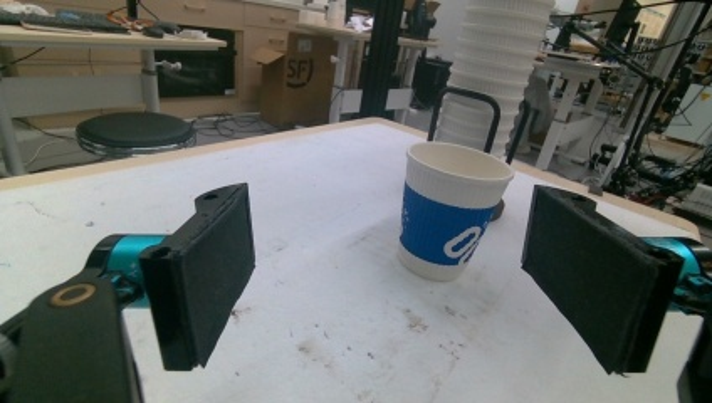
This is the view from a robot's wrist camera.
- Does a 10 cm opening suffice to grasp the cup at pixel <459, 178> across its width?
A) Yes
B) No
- A)
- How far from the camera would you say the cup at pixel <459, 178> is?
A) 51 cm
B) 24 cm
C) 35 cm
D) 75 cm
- B)
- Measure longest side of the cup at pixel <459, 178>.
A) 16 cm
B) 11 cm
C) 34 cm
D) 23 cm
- B)
